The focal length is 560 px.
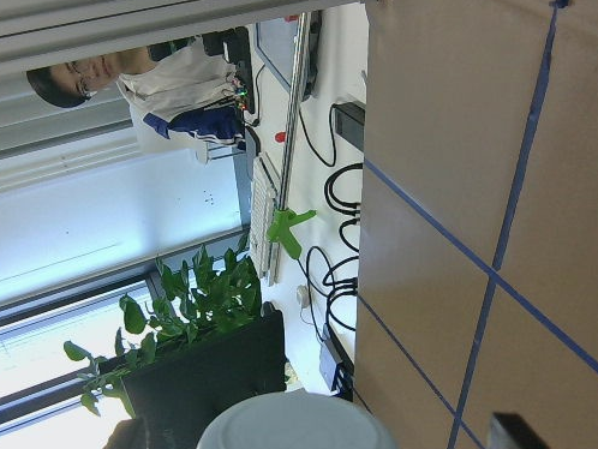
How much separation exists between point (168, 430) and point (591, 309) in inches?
35.01

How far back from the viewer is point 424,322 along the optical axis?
698mm

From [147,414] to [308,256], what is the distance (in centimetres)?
46.6

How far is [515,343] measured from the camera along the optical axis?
0.547m

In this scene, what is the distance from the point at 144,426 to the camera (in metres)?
0.142

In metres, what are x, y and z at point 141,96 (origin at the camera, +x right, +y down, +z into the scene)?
(-0.444, -0.360, 1.553)

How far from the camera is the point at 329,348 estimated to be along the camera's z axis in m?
1.242

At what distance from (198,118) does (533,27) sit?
4.281ft

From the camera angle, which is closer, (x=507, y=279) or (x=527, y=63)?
(x=527, y=63)

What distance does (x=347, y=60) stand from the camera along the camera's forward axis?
824 millimetres

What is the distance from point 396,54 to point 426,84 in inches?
2.10

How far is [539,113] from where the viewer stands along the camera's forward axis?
43.5 centimetres

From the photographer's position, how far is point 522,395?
0.562 meters

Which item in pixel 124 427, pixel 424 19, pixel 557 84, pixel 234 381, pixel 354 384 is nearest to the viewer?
pixel 124 427

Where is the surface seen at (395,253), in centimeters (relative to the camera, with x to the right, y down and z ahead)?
(12.2, 3.7, 71.2)

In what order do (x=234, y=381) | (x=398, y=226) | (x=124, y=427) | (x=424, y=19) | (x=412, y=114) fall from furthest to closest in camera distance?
1. (x=234, y=381)
2. (x=398, y=226)
3. (x=412, y=114)
4. (x=424, y=19)
5. (x=124, y=427)

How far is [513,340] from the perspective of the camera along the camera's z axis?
54.8cm

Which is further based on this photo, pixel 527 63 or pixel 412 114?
pixel 412 114

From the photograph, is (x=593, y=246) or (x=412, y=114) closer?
(x=593, y=246)

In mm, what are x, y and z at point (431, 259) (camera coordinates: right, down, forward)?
(149, 40, 639)

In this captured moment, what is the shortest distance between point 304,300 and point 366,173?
0.675 meters

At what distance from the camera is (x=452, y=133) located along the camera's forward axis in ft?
1.759

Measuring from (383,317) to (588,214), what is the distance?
42.0cm
